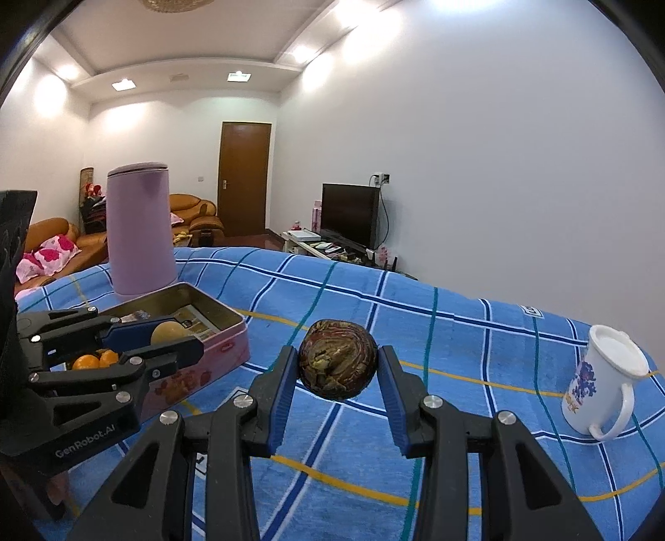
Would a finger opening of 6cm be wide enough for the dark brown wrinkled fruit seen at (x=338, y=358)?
yes

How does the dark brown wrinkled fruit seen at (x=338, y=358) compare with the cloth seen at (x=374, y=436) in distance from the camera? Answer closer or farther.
closer

